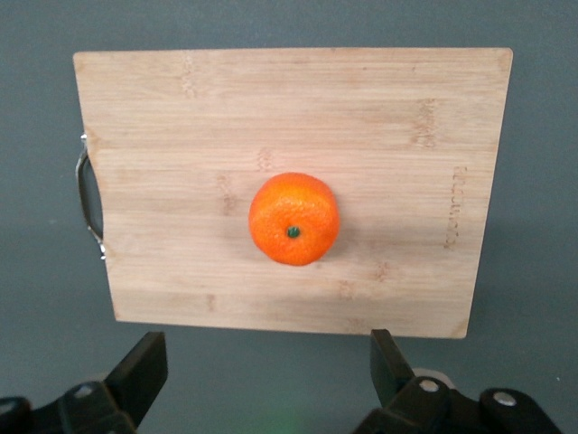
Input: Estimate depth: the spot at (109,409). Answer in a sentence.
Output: The estimated depth of the spot at (109,409) from the camera is 9.5 centimetres.
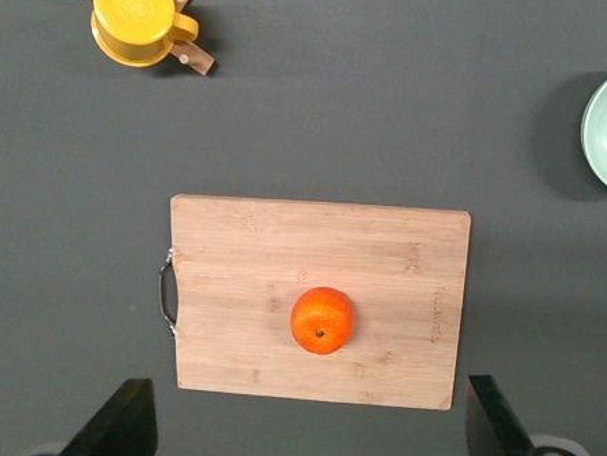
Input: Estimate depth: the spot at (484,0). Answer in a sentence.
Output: The estimated depth of the spot at (484,0) from the camera is 51.4 centimetres.
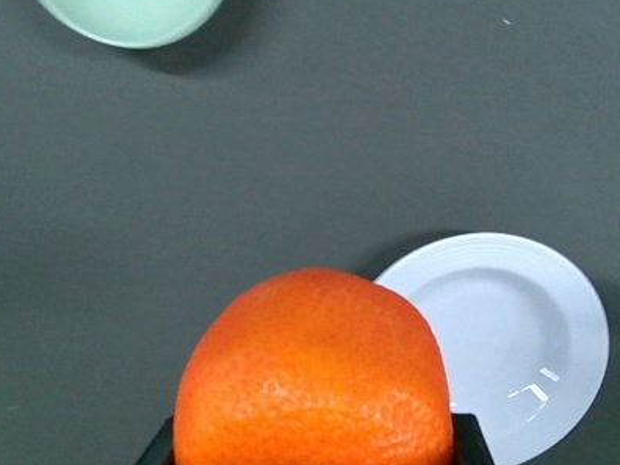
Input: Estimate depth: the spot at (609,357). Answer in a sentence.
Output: The estimated depth of the spot at (609,357) from the camera is 51.7 centimetres.
